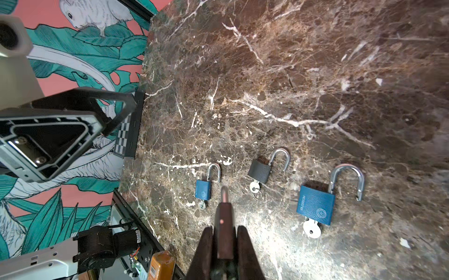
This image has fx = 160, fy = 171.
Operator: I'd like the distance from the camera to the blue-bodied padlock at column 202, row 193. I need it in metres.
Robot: 0.319
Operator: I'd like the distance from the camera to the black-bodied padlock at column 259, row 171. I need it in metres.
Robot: 0.245
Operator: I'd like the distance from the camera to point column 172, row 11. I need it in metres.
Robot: 0.536
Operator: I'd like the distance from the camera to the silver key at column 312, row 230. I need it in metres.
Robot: 0.195
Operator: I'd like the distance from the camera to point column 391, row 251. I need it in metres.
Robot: 0.155
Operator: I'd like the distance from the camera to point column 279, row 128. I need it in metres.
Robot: 0.245
